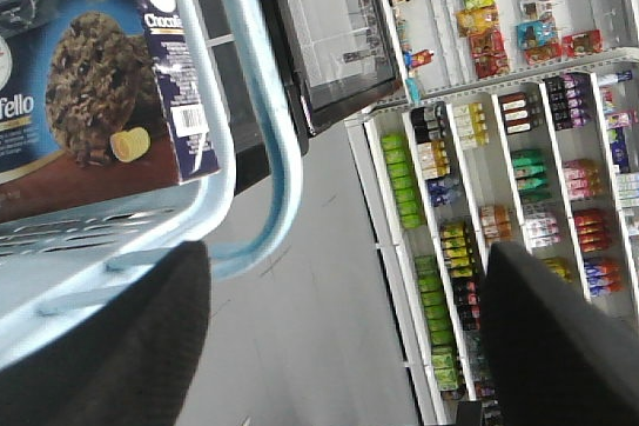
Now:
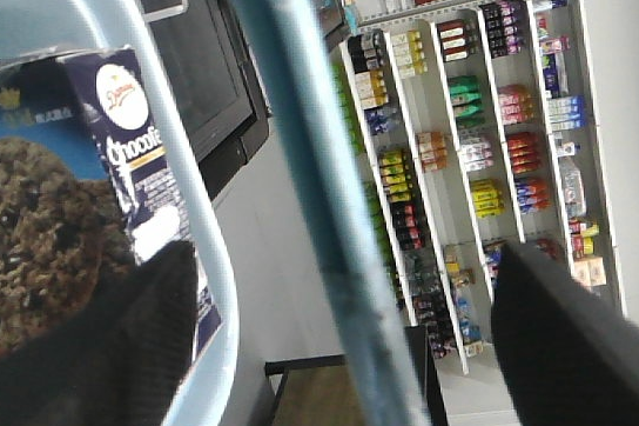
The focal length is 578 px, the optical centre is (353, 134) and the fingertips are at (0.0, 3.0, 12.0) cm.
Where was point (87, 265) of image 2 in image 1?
[128, 96]
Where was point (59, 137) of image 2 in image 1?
[117, 9]
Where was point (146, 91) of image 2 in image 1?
out of view
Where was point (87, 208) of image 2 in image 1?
[131, 57]
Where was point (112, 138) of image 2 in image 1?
[149, 12]
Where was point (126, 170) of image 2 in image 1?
[156, 32]
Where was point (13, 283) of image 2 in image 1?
[82, 110]
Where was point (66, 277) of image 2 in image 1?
[115, 105]
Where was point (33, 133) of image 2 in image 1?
[103, 7]
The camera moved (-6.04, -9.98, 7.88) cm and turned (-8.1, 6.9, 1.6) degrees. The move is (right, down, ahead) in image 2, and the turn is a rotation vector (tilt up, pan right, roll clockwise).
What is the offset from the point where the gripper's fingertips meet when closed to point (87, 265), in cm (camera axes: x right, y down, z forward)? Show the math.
Match in image 1: (128, 96)
Lens distortion: small
Without the rotation = (128, 96) rotated by (8.1, -6.9, -1.6) degrees = (36, 16)
Shift in y = 16 - 265 = -249 px
Pixels from centre = 16 - 134 = -118 px
Depth = (focal length * move down - pixels from centre * move ahead) / shift = (578 * (-9.98) - (-118) * 7.88) / (-249) = (-5768.44 - (-929.84)) / (-249) = -4838.6 / (-249) = 19.4 cm
Right of the camera ≈ -8.8 cm
Down from the camera ≈ 4.3 cm
Offset = (right, down, depth) - fingertips = (-8.8, 4.3, 19.4) - (0.0, 3.0, 12.0) = (-8.8, 1.3, 7.4) cm
Would closing now pinch that exact spot? no
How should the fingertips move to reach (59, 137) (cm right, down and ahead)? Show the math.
Match in image 1: (117, 9)
Lens distortion: small
Without the rotation = (117, 9) rotated by (8.1, -6.9, -1.6) degrees = (13, -82)
Shift in y = -82 - 137 = -219 px
Pixels from centre = -82 - 134 = -216 px
Depth = (focal length * move down - pixels from centre * move ahead) / shift = (578 * (-9.98) - (-216) * 7.88) / (-219) = (-5768.44 - (-1702.08)) / (-219) = -4066.36 / (-219) = 18.6 cm
Right of the camera ≈ -9.3 cm
Down from the camera ≈ 0.1 cm
Offset = (right, down, depth) - fingertips = (-9.3, 0.1, 18.6) - (0.0, 3.0, 12.0) = (-9.3, -2.9, 6.6) cm
Would closing now pinch that exact spot? no
